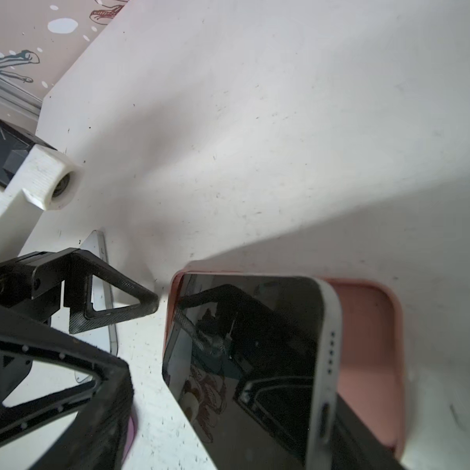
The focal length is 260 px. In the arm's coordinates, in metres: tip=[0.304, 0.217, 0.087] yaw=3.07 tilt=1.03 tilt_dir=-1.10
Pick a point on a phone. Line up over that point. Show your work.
Phone: at (268, 422)
Going straight down, the gripper lands at: (234, 377)
Error right in the image: about 0.019 m
Error up in the image: about -0.010 m
Image right, in the arm's axes = (cos(yaw), sin(yaw)) = (cos(3.07), sin(3.07)) = (-0.997, 0.072)
Image up, in the arm's axes = (-sin(yaw), cos(yaw)) = (-0.072, -0.997)
Move = error right * image right + error up * image up = 0.019 * (-0.997, 0.072) + (-0.010) * (-0.072, -0.997) = (-0.018, 0.011) m
Goal = tip + move = (0.304, 0.217) + (-0.018, 0.011) = (0.286, 0.228) m
Length of the move = sqrt((-0.018)^2 + 0.011^2) = 0.021 m
Lined up before moving (within 0.02 m)? 0.021 >= 0.02, so no
